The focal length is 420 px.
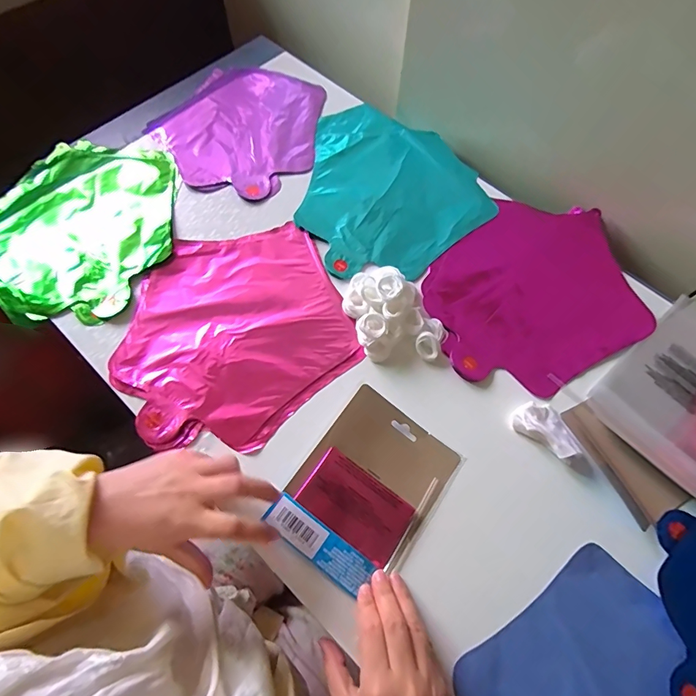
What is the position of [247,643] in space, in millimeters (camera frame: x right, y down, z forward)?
(-85, 250, 359)

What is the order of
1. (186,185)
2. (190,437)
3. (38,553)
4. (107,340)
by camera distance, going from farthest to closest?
1. (186,185)
2. (107,340)
3. (190,437)
4. (38,553)

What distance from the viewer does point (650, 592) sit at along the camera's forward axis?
352 millimetres

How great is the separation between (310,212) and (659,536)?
18.84 inches

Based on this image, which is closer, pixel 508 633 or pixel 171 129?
pixel 508 633

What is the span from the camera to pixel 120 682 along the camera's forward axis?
23.2 centimetres

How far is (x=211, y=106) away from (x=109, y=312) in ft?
1.165

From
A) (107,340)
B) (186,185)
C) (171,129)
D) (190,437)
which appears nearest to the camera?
(190,437)

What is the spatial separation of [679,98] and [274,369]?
665 mm

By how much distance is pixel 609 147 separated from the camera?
24.90 inches

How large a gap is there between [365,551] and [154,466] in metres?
0.188

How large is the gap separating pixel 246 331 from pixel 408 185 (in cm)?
28.0

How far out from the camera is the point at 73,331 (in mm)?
443

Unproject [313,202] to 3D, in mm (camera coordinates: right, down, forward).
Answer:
(-42, -179, 521)

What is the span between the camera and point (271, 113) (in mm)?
588

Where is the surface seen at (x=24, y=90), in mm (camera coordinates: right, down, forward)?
(-507, -403, 662)

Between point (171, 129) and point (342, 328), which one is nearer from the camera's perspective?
point (342, 328)

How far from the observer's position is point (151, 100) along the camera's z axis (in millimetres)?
622

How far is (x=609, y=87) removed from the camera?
1.975ft

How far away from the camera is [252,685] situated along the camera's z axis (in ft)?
1.022

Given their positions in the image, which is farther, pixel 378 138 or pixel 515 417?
pixel 378 138

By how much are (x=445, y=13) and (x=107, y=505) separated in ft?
2.105

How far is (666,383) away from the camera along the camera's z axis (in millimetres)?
435
